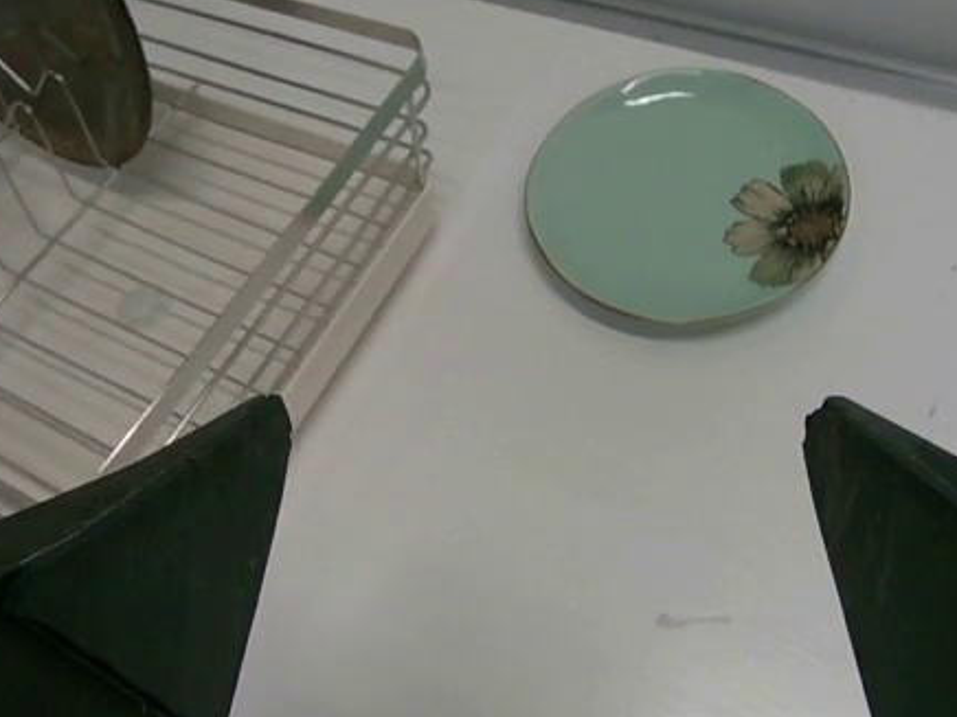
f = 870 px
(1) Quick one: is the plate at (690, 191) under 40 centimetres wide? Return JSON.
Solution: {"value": true}
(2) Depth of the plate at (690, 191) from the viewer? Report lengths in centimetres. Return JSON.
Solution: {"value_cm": 54.7}
